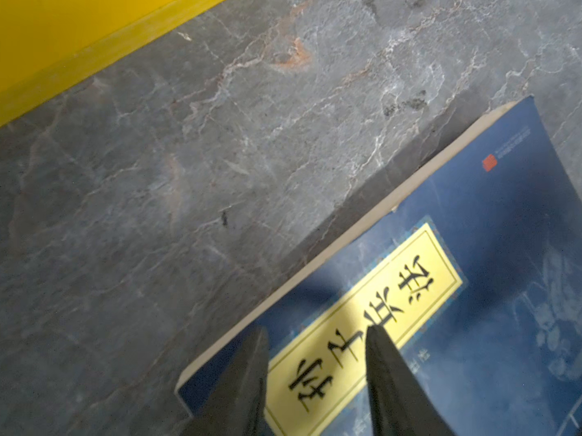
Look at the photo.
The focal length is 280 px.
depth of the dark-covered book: 11.9 centimeters.
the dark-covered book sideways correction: Right 7.2 centimeters.
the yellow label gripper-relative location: Right 0.2 centimeters, down 0.9 centimeters, back 0.5 centimeters.
